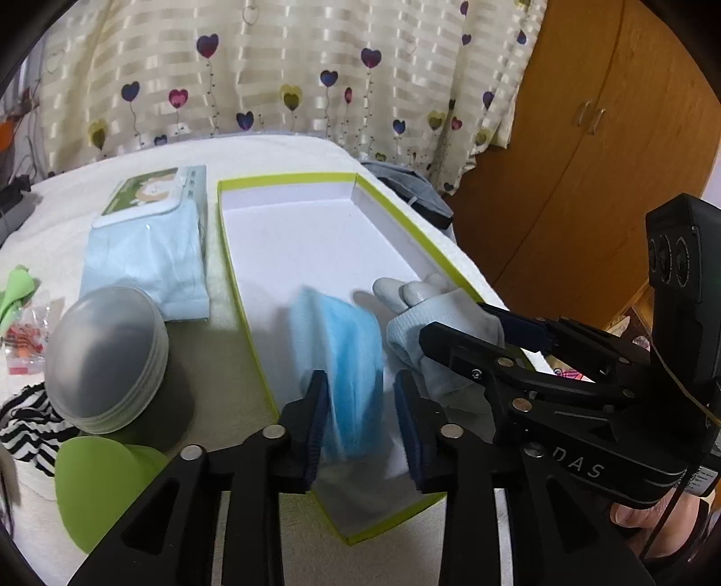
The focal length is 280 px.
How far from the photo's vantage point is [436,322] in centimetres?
13.2

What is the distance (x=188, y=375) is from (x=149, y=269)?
63 mm

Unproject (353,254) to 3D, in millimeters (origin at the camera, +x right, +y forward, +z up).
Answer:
(-5, 236, 45)

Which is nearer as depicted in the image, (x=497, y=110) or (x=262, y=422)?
(x=262, y=422)

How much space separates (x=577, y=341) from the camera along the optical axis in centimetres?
11.9

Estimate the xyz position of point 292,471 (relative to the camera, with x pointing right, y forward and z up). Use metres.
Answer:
(-0.018, 0.064, -0.045)

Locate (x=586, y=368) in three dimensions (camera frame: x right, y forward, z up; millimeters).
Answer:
(127, 114, -35)

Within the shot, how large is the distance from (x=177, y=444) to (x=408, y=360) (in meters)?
0.139

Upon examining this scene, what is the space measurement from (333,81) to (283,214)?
507 millimetres

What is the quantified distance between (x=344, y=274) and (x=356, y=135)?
69.5cm

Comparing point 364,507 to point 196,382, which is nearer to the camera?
point 364,507

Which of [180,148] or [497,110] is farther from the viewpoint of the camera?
[497,110]

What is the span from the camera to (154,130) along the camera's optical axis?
1.273ft

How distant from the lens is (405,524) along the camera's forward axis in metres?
0.109

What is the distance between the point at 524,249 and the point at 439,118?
51.6 cm

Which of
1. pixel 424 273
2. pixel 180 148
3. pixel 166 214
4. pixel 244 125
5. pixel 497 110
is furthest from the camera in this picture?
pixel 497 110

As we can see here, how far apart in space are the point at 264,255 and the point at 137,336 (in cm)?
13.5

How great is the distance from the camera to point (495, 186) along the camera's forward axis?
32.31 inches

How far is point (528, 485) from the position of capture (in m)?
0.049

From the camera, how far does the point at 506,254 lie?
2.833 ft

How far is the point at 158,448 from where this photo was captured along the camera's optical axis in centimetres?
10.2

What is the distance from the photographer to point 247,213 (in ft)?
0.786

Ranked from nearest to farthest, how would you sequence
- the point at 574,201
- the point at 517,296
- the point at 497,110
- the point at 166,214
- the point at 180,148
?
1. the point at 166,214
2. the point at 180,148
3. the point at 574,201
4. the point at 497,110
5. the point at 517,296
